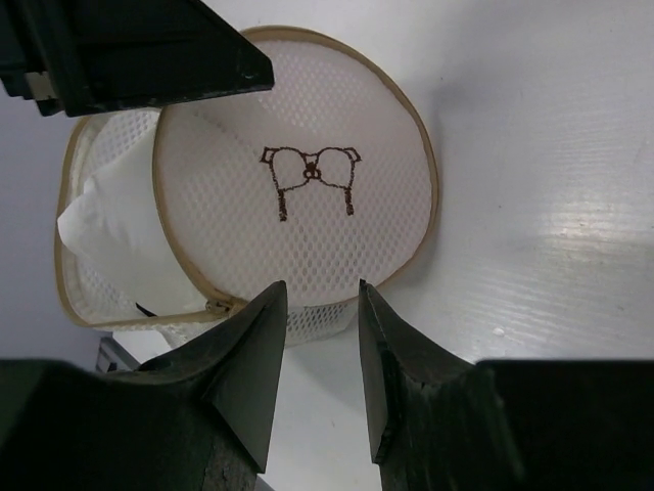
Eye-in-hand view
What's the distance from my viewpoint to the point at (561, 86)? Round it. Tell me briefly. Relative to the camera, the point at (561, 86) sits at a depth of 0.21 m.
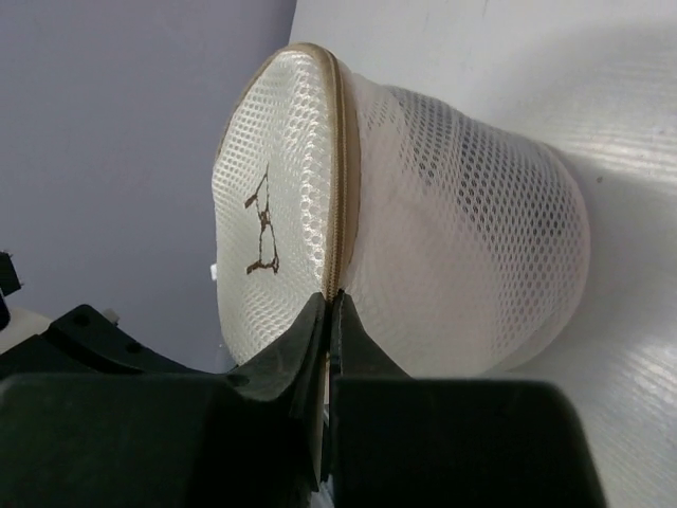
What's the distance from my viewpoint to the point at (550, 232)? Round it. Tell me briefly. Relative to the camera, the point at (550, 232) sits at a depth of 0.19 m.
